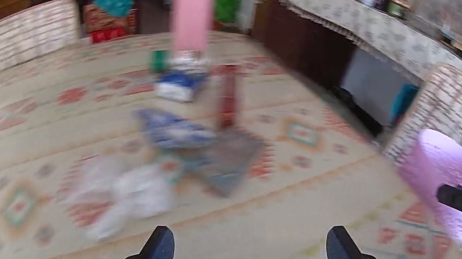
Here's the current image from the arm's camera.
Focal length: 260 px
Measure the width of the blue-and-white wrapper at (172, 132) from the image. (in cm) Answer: Probably around 3.8 cm.
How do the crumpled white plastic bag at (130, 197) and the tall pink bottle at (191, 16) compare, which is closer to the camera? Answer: The crumpled white plastic bag, it seems.
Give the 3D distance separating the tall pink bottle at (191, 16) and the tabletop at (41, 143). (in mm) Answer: ~324 mm
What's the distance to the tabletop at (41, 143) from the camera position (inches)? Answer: Its depth is about 10.4 in.
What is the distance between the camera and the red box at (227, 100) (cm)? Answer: Estimated at 29.3 cm.
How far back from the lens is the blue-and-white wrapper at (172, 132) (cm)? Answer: Around 25.6 cm.
